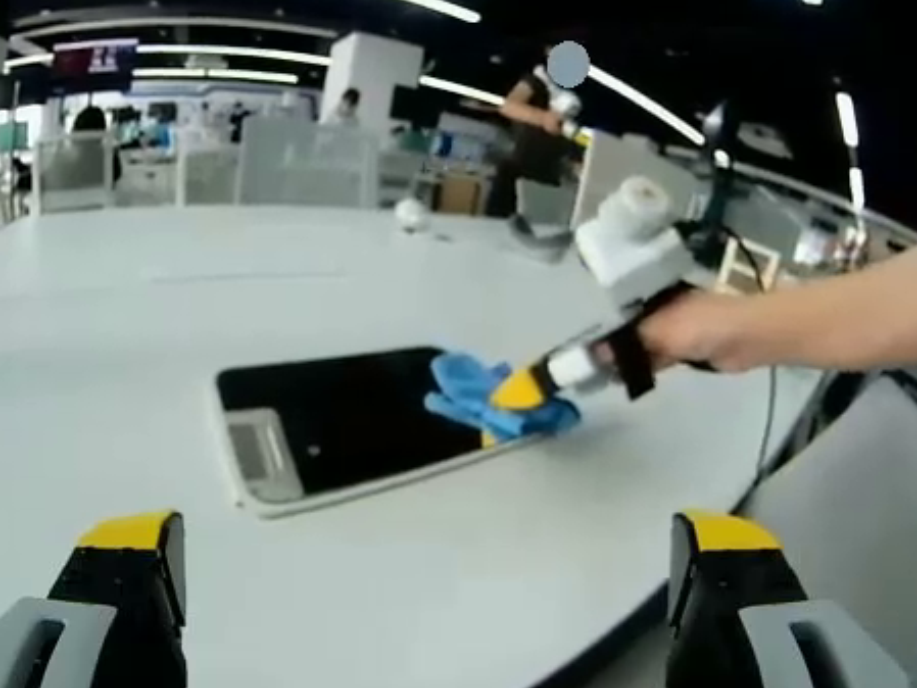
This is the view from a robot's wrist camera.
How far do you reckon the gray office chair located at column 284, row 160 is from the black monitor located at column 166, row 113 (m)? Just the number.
5.479

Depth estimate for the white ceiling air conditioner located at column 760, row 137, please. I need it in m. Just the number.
3.111

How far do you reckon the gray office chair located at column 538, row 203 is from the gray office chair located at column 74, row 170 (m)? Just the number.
2.114

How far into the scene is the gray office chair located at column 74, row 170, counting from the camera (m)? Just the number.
1.481

